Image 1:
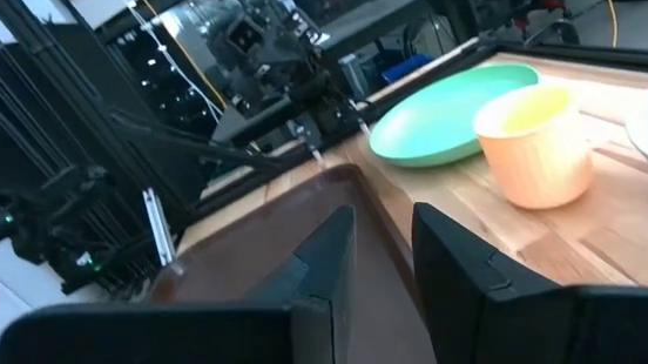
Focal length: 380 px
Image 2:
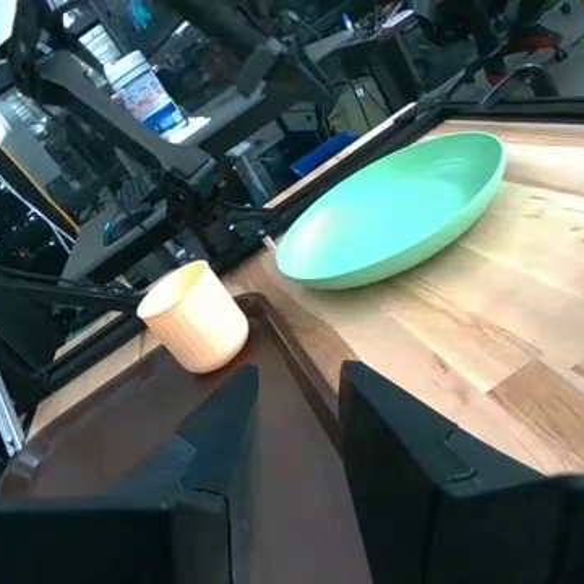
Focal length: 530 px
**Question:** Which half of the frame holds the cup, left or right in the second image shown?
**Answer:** left

